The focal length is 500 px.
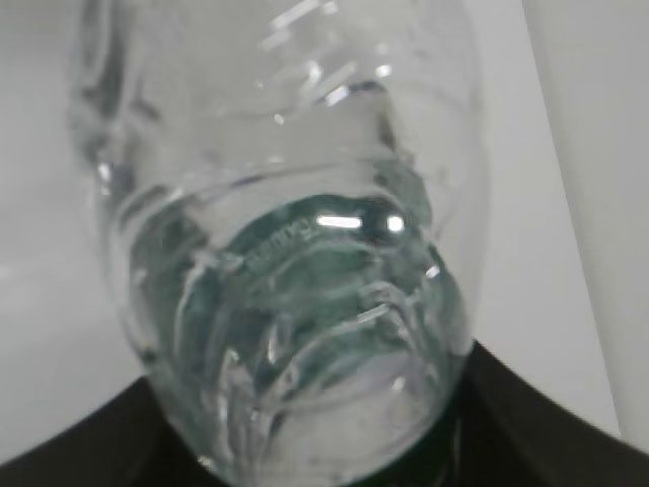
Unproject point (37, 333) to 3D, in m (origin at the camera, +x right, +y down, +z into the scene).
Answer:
(-0.122, 0.045, 0.211)

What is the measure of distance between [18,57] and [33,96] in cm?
1.8

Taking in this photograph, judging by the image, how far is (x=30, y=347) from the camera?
0.209m

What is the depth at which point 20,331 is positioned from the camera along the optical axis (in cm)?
20.7

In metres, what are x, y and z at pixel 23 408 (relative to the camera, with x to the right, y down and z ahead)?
(-0.124, 0.075, 0.205)

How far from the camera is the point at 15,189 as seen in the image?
0.688 ft

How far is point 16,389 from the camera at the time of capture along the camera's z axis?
8.02 inches

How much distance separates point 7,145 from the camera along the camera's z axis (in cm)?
21.0

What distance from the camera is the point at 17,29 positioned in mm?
214

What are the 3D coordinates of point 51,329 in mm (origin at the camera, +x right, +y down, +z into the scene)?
(-118, 44, 214)

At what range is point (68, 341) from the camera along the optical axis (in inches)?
8.60

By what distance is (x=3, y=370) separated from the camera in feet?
0.661

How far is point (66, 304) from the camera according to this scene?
21.9 cm
